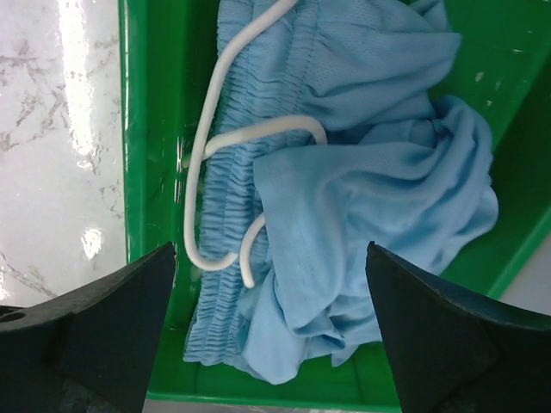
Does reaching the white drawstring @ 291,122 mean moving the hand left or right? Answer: Right
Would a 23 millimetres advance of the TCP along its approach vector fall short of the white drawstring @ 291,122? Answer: Yes
